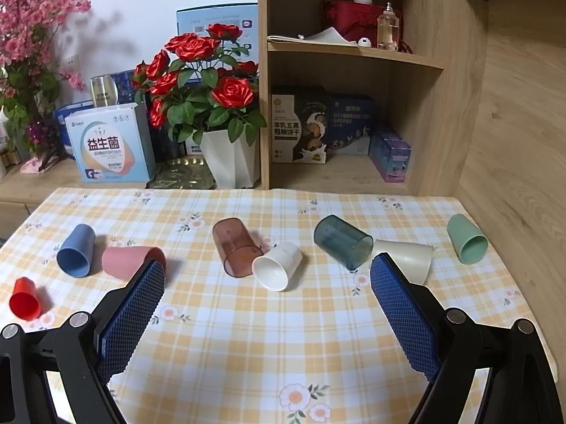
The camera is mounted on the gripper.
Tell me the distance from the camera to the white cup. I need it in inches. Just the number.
17.1

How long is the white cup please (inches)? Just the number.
3.2

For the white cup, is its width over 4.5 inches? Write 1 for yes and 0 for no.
0

